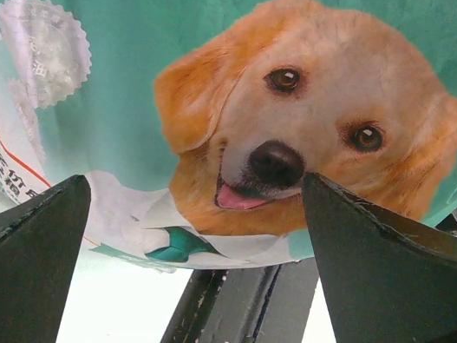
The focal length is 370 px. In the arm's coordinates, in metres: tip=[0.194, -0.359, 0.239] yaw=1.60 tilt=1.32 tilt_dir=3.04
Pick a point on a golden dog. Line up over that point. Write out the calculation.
Golden dog: at (310, 93)
Where the gripper would land: (180, 190)
Error right in the image ≈ 0.017 m
Error up in the image ≈ 0.020 m
Image right, in the arm's axes = (cos(yaw), sin(yaw)) = (cos(1.60), sin(1.60)) = (-0.029, 1.000)
Image up, in the arm's axes = (-sin(yaw), cos(yaw)) = (-1.000, -0.029)
Move = error right × image right + error up × image up = 0.017 × (-0.029, 1.000) + 0.020 × (-1.000, -0.029) = (-0.020, 0.016) m
Target = tip + move = (0.194, -0.359) + (-0.020, 0.016) = (0.174, -0.343) m
Length of the move = √((-0.020)² + 0.016²) = 0.026 m
Lined up before the move (within 0.02 m)? 0.026 ≥ 0.02, so no
